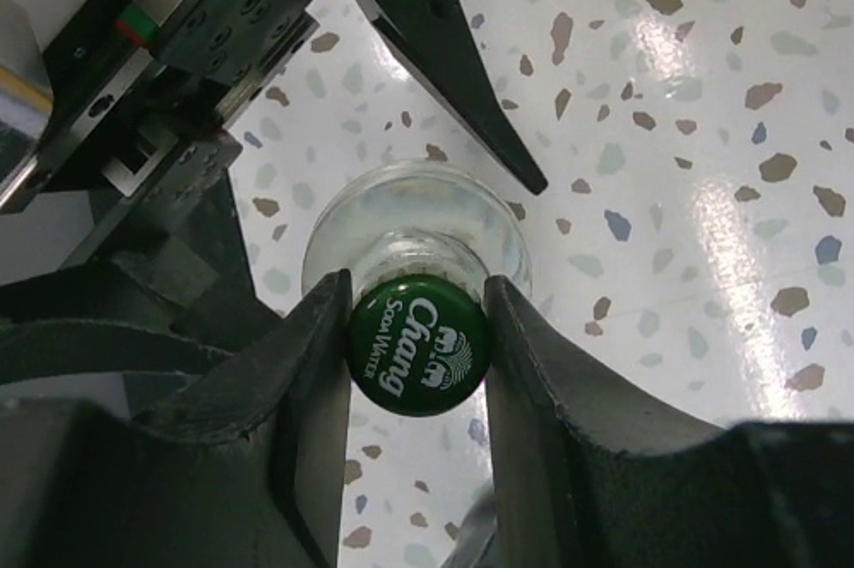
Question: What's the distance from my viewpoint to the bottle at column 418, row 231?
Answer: 16.3 centimeters.

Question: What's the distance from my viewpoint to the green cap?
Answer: 12.1 centimeters.

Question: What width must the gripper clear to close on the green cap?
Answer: 2.1 centimeters.

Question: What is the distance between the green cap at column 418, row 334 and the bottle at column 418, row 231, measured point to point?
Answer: 4.6 centimeters.

